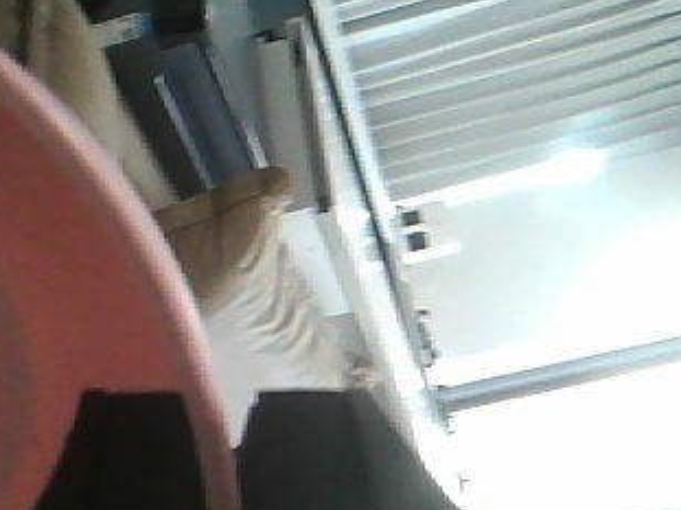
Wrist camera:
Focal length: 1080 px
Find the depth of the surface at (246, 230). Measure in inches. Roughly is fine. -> 59 inches
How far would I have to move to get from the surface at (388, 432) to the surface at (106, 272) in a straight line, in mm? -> 49 millimeters
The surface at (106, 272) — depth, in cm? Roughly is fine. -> 14 centimeters
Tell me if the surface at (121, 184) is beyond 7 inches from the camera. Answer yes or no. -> no
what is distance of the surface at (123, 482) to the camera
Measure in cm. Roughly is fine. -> 10 centimeters
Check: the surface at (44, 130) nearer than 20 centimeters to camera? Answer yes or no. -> yes
